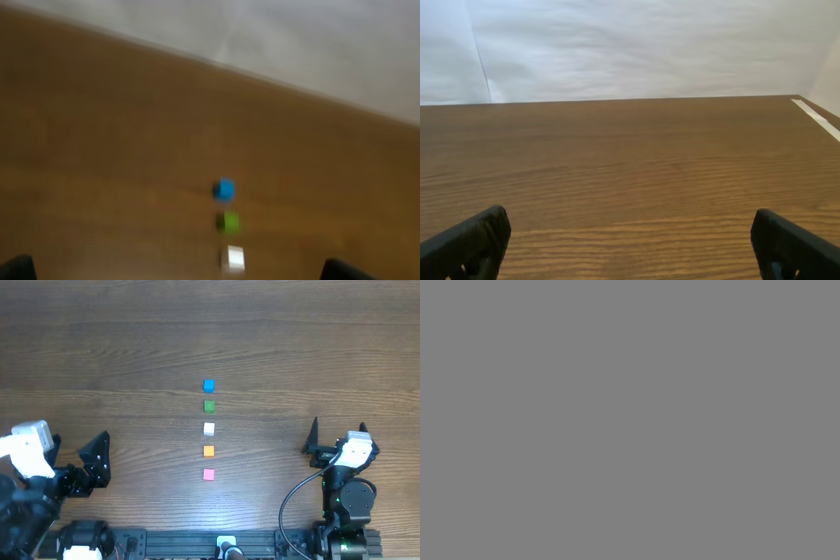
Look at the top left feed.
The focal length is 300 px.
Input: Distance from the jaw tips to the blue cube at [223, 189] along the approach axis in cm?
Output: 38.2 centimetres
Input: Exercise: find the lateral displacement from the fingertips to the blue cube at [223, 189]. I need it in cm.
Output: right by 6.3 centimetres
